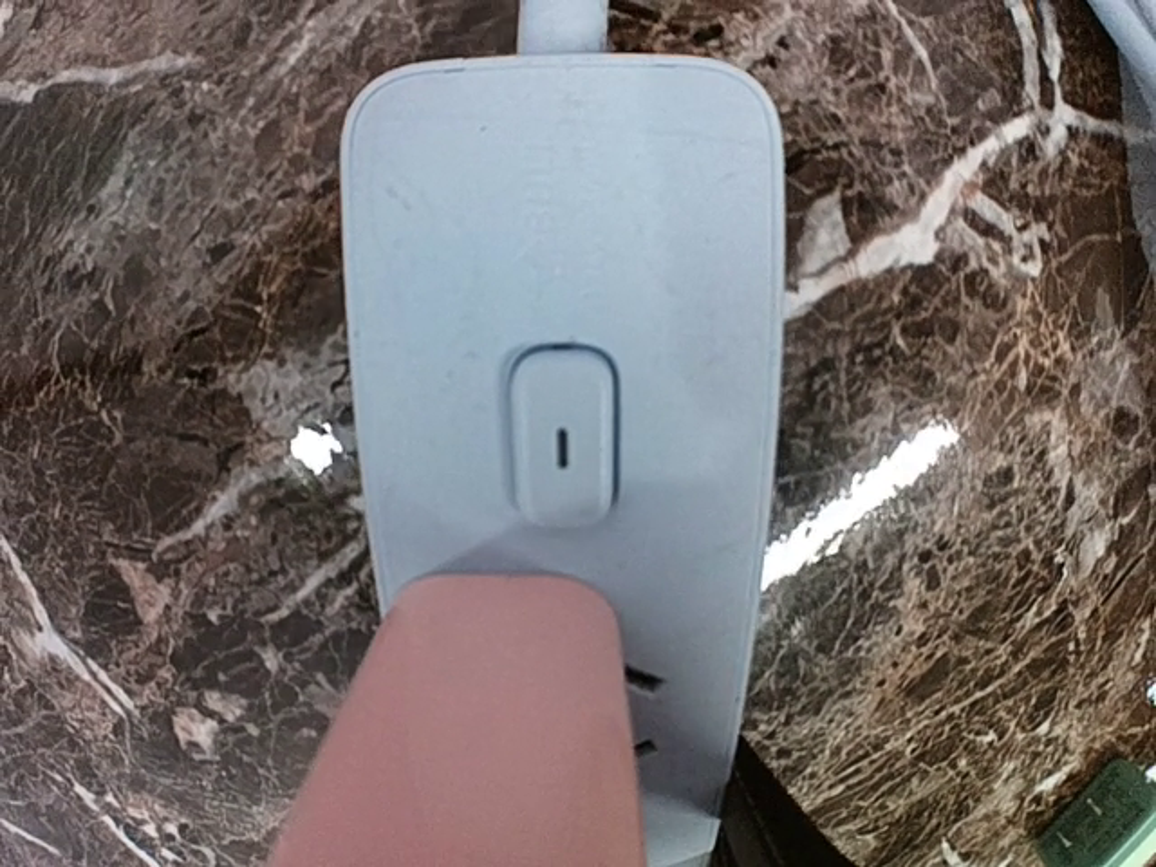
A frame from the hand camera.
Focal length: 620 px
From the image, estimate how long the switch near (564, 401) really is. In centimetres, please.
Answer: 1.8 cm
